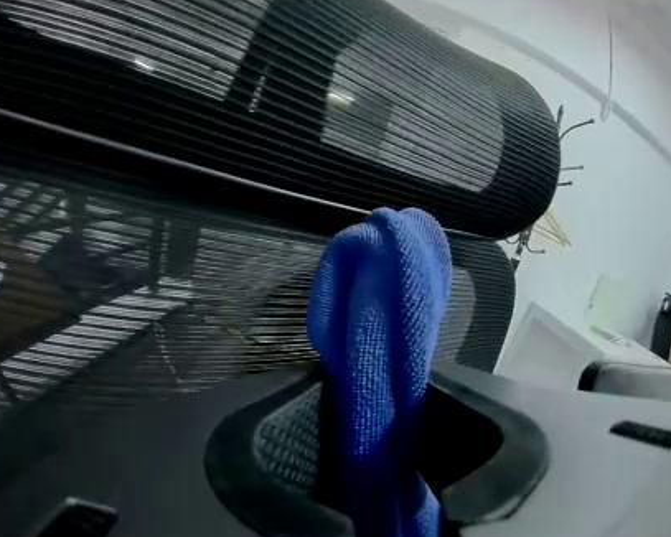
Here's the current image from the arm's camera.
Pick the nearer of the point at x=330, y=99 and the blue cloth at x=381, y=318. Answer: The blue cloth at x=381, y=318
distance from camera to the point at x=586, y=180, in cm? Answer: 97.1 centimetres
How much is the distance from the point at x=401, y=205 to the blue cloth at x=381, y=318, in cm? Answer: 7.9 centimetres
I want to know how far the point at x=521, y=99 is from the camera. Use cm. Answer: 12.0 centimetres
Depth to the point at x=373, y=152, please. Use cm. Answer: 11.5 centimetres
